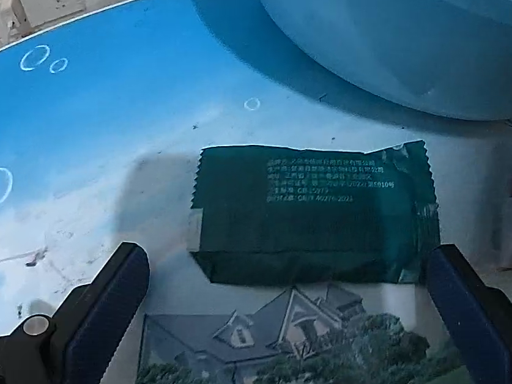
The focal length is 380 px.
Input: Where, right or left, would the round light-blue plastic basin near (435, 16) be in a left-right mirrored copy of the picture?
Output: Left
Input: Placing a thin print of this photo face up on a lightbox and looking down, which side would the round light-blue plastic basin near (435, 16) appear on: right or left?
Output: Right
